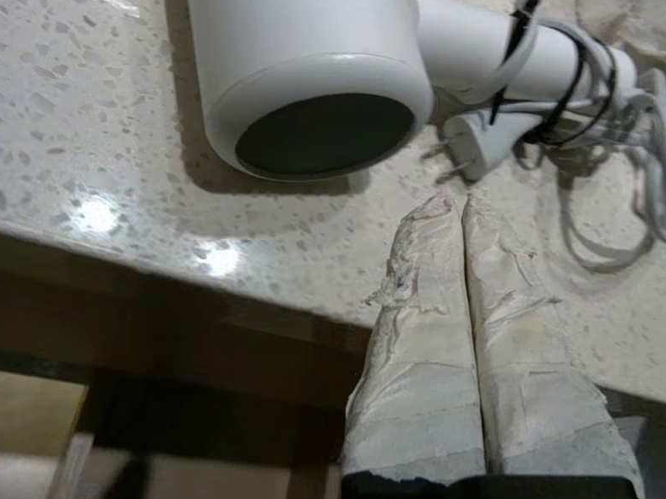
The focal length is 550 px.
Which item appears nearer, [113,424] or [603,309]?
[603,309]

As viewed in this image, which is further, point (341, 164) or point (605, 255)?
point (605, 255)

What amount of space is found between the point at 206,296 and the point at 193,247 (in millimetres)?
17

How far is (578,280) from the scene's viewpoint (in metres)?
0.254

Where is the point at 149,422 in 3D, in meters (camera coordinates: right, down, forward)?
(-0.224, 0.214, 0.713)

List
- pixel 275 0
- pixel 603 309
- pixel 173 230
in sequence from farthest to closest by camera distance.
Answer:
pixel 603 309
pixel 173 230
pixel 275 0

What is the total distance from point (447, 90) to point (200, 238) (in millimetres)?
126

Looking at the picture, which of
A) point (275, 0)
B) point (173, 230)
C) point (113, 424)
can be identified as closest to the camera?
point (275, 0)

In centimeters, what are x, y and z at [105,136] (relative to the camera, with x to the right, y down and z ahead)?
(-6.8, -3.5, 17.7)

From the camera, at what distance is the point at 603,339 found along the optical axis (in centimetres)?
24.9

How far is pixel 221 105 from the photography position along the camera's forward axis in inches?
5.85

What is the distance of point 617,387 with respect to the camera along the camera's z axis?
243mm

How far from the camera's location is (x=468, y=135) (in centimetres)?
22.5

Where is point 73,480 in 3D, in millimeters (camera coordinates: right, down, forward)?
(-253, 228, 579)

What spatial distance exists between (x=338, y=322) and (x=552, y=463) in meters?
0.128

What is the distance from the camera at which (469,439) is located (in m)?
0.074

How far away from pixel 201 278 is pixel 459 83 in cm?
12.3

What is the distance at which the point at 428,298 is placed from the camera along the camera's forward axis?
0.305 feet

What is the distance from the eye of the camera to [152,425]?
714mm

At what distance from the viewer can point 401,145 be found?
7.17 inches

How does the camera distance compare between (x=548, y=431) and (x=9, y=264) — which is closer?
(x=548, y=431)

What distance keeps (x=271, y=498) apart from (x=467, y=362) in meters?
0.740

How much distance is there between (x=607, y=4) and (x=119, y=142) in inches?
12.41
